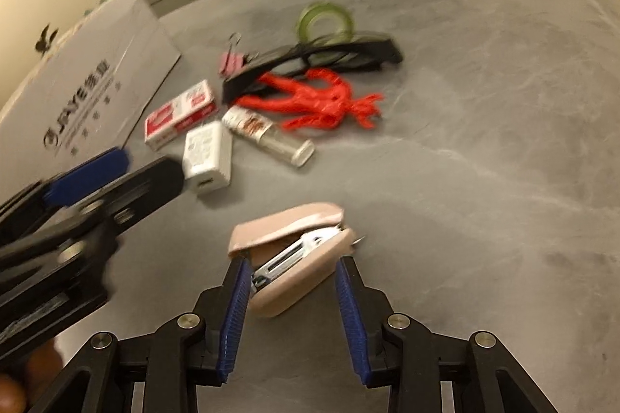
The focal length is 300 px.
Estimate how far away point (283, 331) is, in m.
0.14
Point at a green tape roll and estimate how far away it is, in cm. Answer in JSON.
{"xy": [323, 19], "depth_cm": 21.5}
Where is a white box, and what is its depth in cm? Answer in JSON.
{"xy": [209, 143], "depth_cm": 19.1}
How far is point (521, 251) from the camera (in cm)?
11.2
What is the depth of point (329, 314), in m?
0.13
